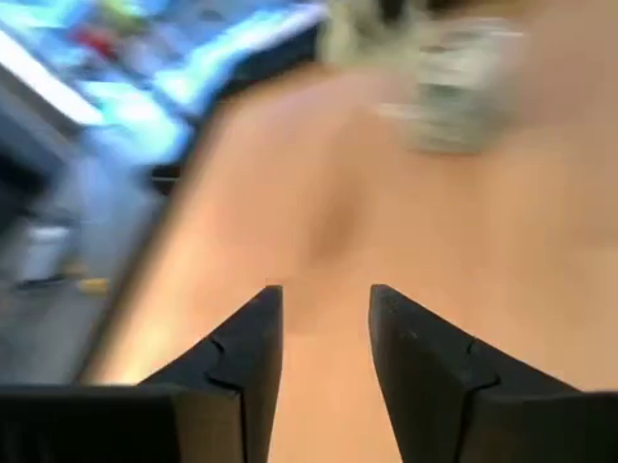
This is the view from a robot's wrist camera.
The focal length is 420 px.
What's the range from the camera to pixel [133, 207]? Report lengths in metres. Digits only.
2.971

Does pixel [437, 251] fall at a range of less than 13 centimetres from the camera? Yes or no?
No

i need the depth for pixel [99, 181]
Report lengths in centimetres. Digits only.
366.1

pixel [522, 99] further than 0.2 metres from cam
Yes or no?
Yes

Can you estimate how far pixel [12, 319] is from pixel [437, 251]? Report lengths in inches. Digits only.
145.6

